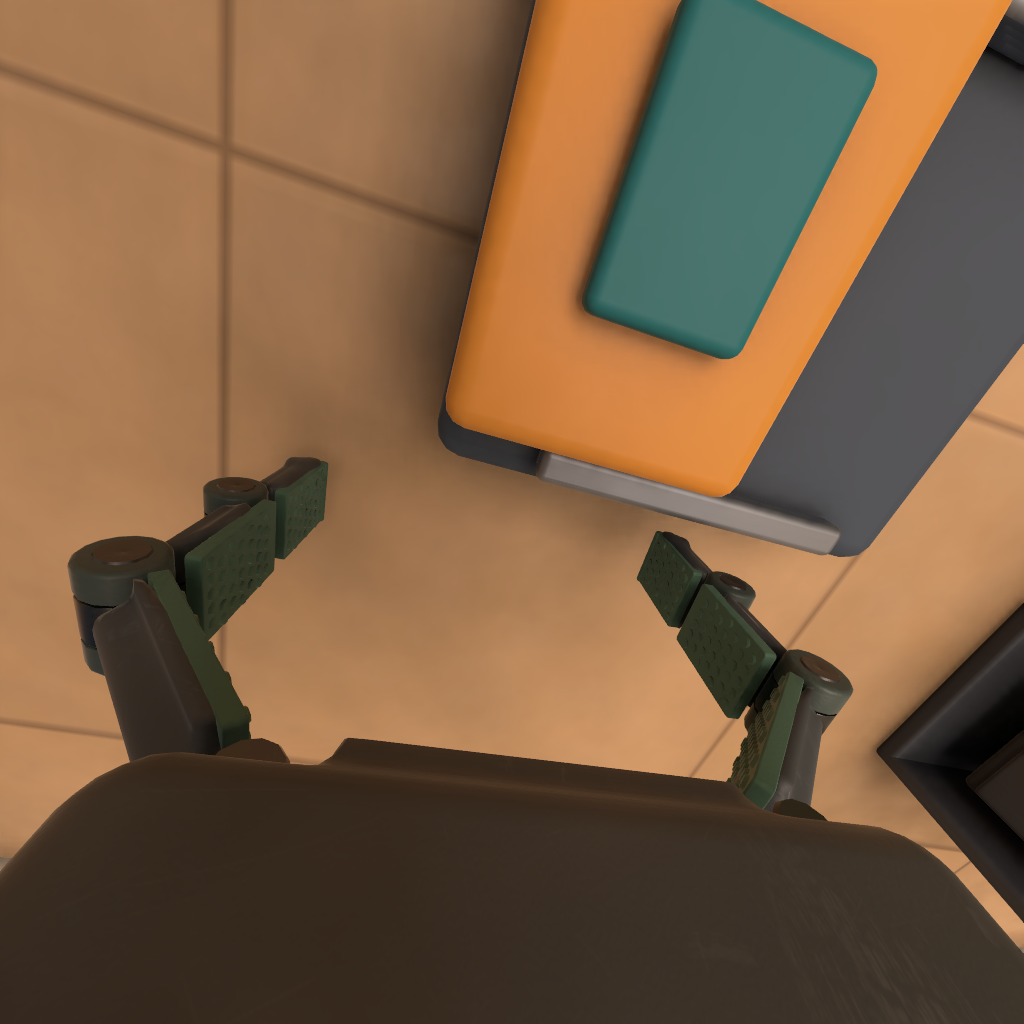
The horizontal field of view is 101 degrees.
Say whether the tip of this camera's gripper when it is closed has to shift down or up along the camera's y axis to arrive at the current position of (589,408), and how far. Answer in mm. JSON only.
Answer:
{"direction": "up", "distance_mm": 30}

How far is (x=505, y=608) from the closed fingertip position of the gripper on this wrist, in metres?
0.079

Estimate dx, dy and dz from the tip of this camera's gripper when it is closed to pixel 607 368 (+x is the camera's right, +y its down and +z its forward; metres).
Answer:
(0.028, -0.038, -0.077)

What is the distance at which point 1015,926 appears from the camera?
45.4 centimetres

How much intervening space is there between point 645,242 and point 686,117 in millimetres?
18

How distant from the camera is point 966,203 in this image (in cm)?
11.7

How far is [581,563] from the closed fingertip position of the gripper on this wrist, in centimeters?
7.2

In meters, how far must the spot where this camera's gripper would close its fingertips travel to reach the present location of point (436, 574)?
0.067

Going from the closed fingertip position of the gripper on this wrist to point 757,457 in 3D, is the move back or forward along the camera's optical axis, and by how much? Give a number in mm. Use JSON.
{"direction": "back", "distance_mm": 23}

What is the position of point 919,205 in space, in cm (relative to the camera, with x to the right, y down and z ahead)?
(11.3, -8.5, 11.6)

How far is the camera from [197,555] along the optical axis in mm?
91

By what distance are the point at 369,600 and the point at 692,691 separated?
0.208 metres

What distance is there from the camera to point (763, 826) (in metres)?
0.046

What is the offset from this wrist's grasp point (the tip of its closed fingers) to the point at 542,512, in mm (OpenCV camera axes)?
(22, -6, 38)

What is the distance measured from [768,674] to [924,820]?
1.360 feet

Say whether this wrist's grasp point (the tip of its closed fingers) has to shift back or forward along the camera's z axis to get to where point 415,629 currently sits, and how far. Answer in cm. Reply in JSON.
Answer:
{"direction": "forward", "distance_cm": 6.7}

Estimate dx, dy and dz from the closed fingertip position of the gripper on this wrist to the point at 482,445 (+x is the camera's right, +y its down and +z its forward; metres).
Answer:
(-0.003, -0.028, -0.029)

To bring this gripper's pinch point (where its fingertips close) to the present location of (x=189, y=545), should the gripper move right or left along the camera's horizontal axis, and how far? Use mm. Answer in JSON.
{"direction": "left", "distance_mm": 68}

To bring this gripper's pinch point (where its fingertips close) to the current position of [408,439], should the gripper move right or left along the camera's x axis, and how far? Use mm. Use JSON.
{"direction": "left", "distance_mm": 40}

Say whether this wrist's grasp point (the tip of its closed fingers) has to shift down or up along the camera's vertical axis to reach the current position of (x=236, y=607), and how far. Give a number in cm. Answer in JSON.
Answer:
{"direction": "down", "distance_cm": 1.9}
